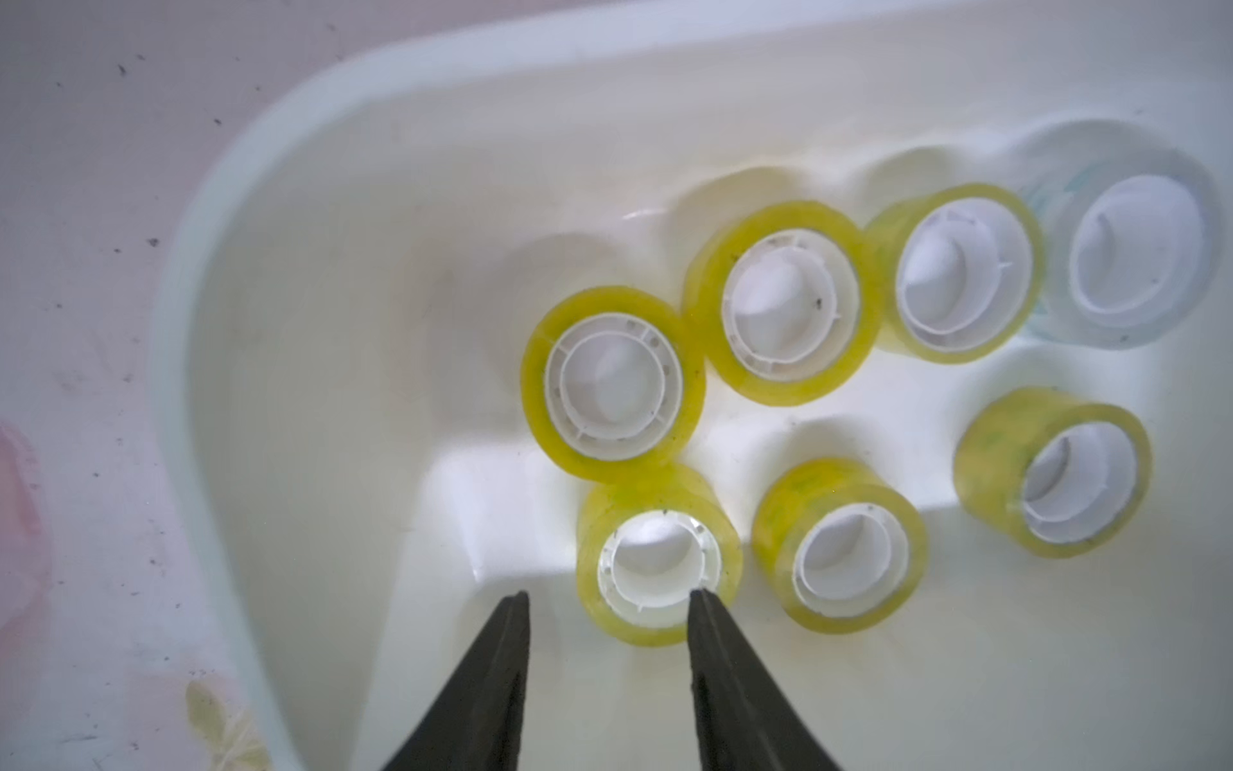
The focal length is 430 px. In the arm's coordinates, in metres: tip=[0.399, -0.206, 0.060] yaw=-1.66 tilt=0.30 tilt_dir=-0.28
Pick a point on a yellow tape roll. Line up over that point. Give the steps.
Yellow tape roll: pixel (1016, 461)
Where the gripper would land: (604, 548)
Offset right in the image ≈ 0.120 m
Offset up in the image ≈ 0.020 m
Image right, in the arm's axes = (cos(yaw), sin(yaw)) = (cos(-1.66), sin(-1.66)) = (-0.089, -0.996)
Image up, in the arm's axes = (-sin(yaw), cos(yaw)) = (0.996, -0.089)
Move = offset right × image right + offset up × image up = 0.120 × (-0.089, -0.996) + 0.020 × (0.996, -0.089) = (0.009, -0.121) m
Target = tip + move = (0.399, -0.206) + (0.009, -0.121) = (0.408, -0.327) m
Length of the move = √(0.009² + (-0.121)²) = 0.121 m
Lined up already (within 0.02 m)? 0.121 ≥ 0.02, so no
